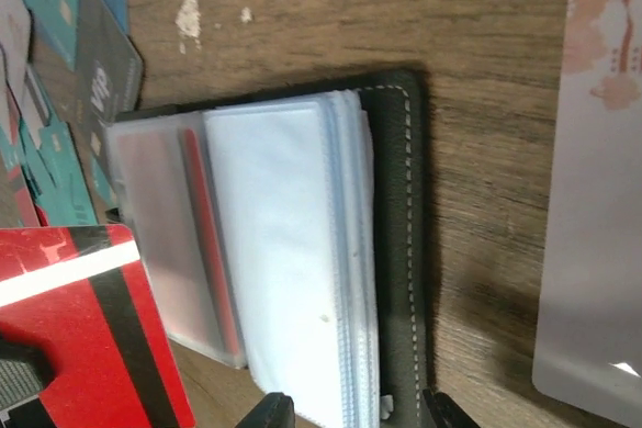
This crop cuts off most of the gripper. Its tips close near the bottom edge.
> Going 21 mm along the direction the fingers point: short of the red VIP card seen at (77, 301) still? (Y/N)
Y
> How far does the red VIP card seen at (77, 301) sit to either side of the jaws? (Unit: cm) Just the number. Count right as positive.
-8.6
